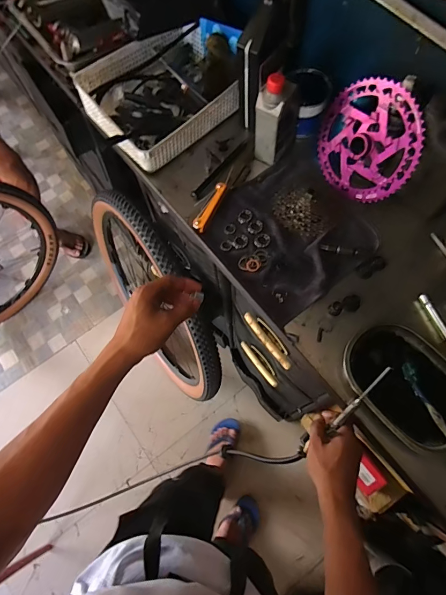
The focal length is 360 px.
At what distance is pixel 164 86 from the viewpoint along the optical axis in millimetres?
832

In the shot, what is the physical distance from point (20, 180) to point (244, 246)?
101.1 cm

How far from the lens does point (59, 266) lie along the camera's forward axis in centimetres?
160.4

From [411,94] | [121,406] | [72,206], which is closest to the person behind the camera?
[411,94]

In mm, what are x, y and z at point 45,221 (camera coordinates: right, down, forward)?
(-672, -287, 1350)

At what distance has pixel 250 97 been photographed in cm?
69.9

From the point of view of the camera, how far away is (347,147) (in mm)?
668

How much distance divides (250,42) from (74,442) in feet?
2.249

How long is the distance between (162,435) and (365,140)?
1187mm

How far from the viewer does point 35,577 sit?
1.174m

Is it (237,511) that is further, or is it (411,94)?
(237,511)

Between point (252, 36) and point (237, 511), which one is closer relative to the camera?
point (252, 36)

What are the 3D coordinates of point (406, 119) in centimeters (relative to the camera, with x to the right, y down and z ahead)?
(29.9, -29.0, 58.1)

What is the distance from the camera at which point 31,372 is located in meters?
1.457

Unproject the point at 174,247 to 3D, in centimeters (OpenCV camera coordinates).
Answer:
(-13.2, -13.6, 97.1)

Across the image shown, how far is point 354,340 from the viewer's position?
0.593 metres

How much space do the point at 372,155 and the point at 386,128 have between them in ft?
0.150

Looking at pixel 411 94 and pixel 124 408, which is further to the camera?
pixel 124 408

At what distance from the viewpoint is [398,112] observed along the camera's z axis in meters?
0.590

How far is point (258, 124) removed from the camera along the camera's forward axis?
0.688 metres

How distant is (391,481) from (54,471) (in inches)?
29.95

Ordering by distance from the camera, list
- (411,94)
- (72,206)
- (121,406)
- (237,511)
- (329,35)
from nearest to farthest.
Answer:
(411,94)
(329,35)
(237,511)
(121,406)
(72,206)

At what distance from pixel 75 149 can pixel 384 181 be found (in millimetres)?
880
